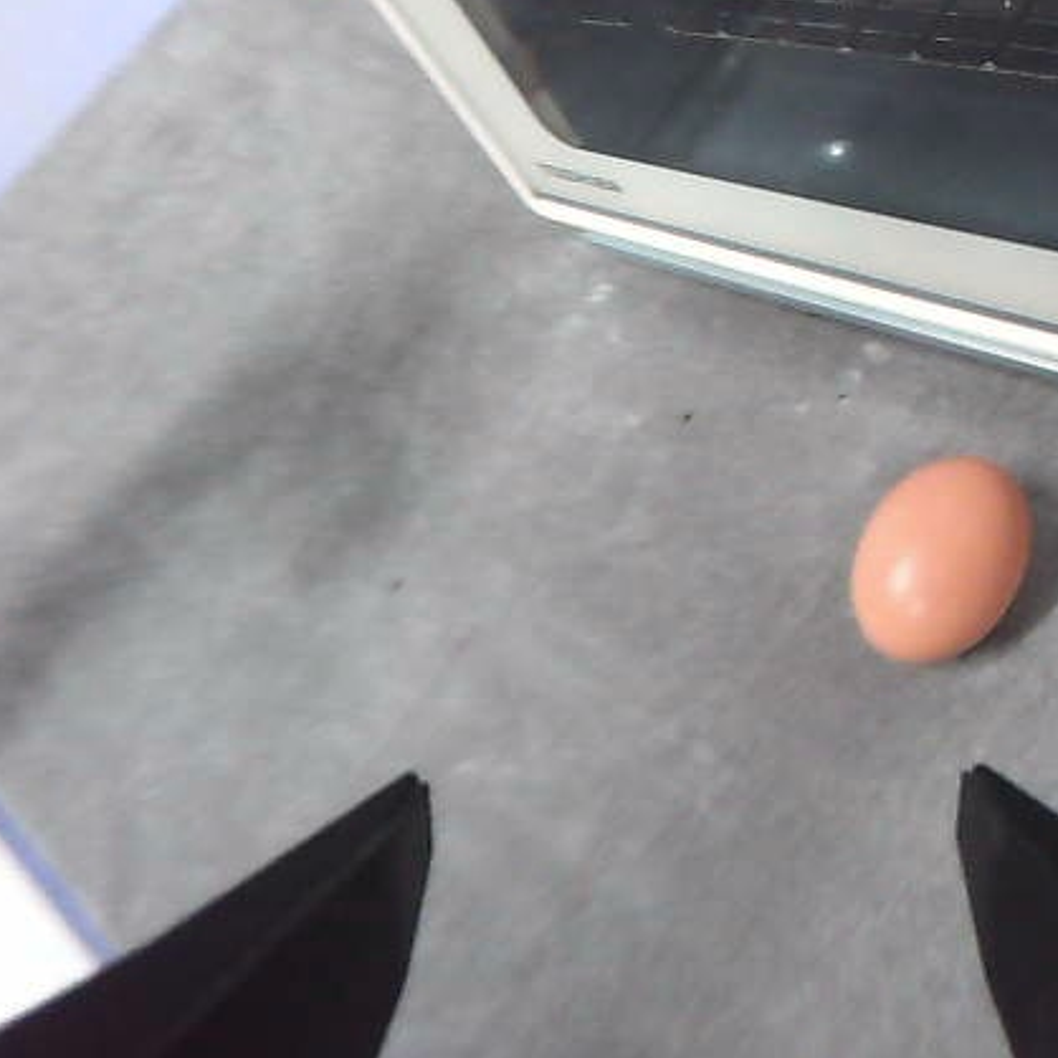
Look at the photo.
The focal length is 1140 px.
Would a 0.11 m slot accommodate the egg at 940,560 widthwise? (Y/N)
Y
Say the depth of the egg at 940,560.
The egg at 940,560 sits about 29.2 cm away.
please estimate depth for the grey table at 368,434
It's about 46.2 cm away.
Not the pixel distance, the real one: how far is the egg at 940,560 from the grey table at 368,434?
Straight line: 26.3 cm.
